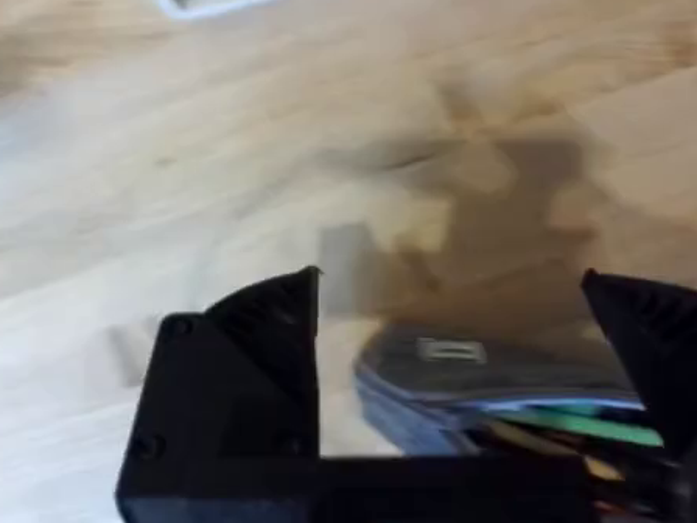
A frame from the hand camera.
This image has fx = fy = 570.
Question: What is the distance between the camera and pixel (2,178)? No need to be exact.
Answer: Approx. 0.42 m

Question: What is the distance between the camera and pixel (235,279)? No need to be exact.
Answer: Approx. 0.41 m

Question: What is the distance between the camera and pixel (305,501)? No need to be exact.
Answer: Approx. 0.11 m

